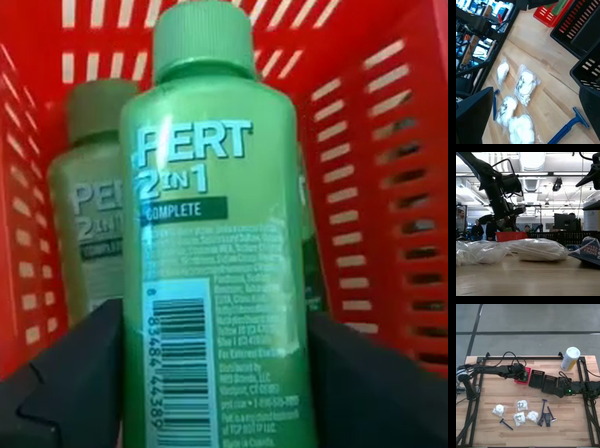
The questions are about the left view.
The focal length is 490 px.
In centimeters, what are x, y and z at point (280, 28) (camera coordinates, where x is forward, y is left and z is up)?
(14.2, -1.5, 5.5)

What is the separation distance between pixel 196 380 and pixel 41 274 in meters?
0.051

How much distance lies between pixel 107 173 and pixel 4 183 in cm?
3.4

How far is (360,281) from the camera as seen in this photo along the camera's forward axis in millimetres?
155

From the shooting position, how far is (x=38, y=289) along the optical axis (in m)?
0.107

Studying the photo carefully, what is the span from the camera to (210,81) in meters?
0.090

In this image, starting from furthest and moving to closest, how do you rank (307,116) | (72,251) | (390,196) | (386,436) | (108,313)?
(307,116)
(390,196)
(72,251)
(108,313)
(386,436)

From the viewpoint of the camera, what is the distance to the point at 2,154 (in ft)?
0.299

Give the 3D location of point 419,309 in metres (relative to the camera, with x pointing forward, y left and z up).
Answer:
(0.140, -0.052, -0.023)

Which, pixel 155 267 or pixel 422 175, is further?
pixel 422 175

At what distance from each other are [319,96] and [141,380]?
0.378 feet

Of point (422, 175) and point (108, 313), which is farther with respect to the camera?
point (422, 175)

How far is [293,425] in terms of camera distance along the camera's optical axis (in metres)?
0.084

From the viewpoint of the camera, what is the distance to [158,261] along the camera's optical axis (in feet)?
0.282

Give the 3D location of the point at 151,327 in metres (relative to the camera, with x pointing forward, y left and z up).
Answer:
(0.085, 0.013, -0.018)

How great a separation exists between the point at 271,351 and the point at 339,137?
0.093 m

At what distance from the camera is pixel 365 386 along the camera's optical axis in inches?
2.96

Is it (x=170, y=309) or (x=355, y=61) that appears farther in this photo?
(x=355, y=61)

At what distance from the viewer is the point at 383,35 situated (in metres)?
0.141

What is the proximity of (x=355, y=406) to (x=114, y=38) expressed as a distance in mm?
104

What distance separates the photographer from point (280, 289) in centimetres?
8.7

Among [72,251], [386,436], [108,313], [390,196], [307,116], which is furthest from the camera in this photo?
[307,116]
